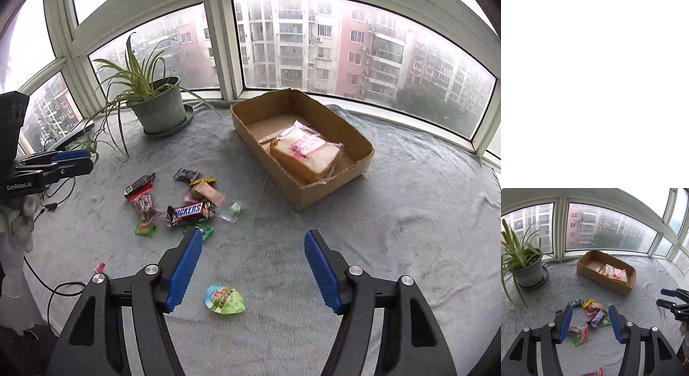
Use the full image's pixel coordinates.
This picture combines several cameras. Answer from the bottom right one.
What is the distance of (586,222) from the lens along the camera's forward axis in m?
0.39

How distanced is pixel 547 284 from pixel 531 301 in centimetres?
9.8

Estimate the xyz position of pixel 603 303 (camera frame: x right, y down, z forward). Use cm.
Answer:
(3.2, 7.9, 32.6)

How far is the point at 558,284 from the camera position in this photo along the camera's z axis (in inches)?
13.18

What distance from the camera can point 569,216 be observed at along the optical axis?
1.076ft

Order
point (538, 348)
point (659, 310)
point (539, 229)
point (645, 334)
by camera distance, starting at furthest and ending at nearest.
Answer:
1. point (659, 310)
2. point (539, 229)
3. point (538, 348)
4. point (645, 334)

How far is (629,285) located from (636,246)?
482mm

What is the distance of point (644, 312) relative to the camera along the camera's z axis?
33.3 cm

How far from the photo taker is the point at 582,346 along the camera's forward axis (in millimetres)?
207

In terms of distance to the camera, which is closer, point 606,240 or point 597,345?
point 597,345

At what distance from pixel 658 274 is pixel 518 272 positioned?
34.44 inches

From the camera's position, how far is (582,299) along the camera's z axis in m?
0.31

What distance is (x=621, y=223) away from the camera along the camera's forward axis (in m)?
0.46

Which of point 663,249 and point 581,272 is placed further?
point 663,249

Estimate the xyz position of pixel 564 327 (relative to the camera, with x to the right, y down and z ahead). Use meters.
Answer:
(-0.029, 0.044, 0.074)

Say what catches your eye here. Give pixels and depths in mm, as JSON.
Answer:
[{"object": "yellow wrapper", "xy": [587, 302], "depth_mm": 296}, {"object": "red-and-white sweet packet", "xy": [573, 330], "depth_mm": 213}, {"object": "open brown cardboard box", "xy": [591, 273], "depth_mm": 359}, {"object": "green sachet", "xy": [605, 322], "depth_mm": 268}, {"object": "grey fleece blanket", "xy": [549, 289], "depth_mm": 312}, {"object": "potted spider plant", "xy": [527, 269], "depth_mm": 214}]

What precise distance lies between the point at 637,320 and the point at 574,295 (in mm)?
269

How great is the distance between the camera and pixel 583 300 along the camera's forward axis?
316 mm
